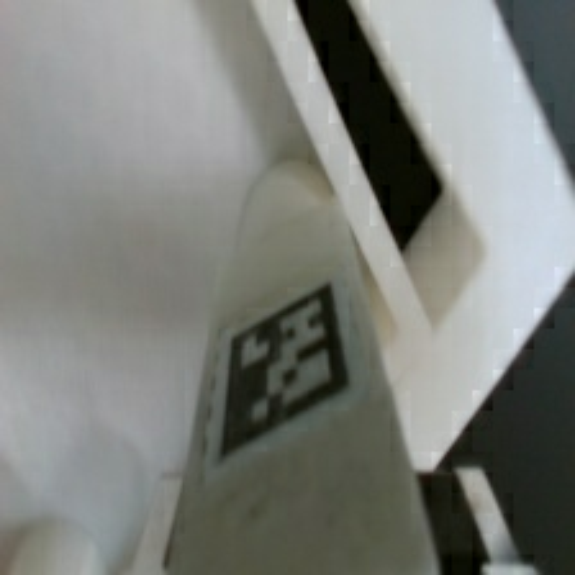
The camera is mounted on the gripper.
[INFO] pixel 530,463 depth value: 6.0 in.
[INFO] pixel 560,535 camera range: 6.4 in.
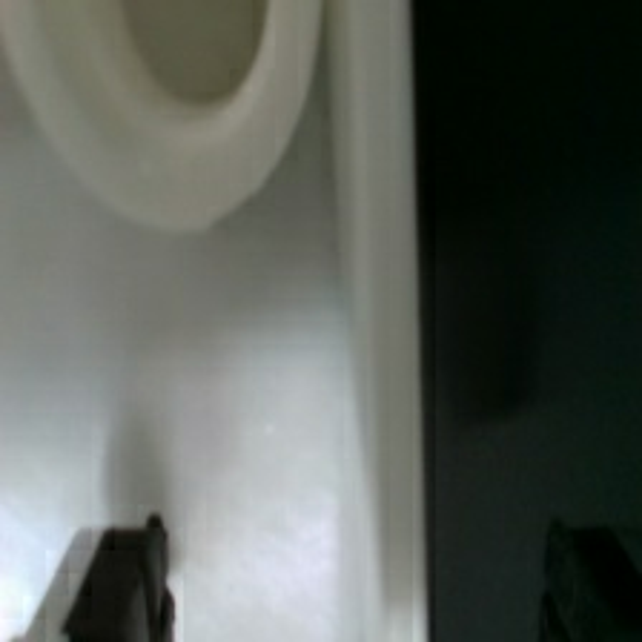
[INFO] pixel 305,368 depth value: 3.3 in.
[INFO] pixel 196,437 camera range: 3.3 in.
